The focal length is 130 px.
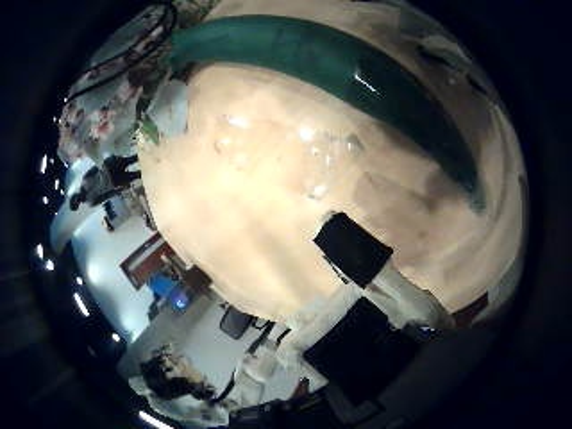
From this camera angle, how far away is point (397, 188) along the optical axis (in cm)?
7.1

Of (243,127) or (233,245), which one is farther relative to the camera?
(233,245)

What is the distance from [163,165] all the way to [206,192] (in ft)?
0.458

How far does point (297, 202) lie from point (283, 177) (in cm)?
2.4

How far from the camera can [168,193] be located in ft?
0.810

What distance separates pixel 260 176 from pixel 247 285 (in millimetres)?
293

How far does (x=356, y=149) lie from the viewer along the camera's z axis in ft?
0.239

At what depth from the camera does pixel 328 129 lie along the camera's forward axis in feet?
0.243

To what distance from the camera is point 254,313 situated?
0.548 m

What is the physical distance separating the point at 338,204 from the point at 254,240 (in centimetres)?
11.9

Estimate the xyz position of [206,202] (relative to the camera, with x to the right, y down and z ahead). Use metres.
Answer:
(-0.110, -0.012, 0.183)

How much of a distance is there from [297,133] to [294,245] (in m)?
0.111

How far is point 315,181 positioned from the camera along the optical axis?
3.82 inches

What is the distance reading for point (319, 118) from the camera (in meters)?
0.073

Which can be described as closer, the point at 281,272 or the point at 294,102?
the point at 294,102

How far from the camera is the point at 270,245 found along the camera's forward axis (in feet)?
0.544

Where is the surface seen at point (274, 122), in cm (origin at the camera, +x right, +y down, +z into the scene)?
(-0.5, -6.4, 8.6)

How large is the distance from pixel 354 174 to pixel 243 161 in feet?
0.301

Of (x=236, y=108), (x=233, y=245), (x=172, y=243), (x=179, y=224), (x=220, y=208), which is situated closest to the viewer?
(x=236, y=108)

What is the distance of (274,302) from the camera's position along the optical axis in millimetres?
299

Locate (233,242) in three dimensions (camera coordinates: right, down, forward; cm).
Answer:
(-7.7, 5.0, 20.8)

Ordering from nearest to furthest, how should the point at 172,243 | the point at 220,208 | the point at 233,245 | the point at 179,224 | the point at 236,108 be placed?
the point at 236,108
the point at 220,208
the point at 233,245
the point at 179,224
the point at 172,243

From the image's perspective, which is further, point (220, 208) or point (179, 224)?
point (179, 224)
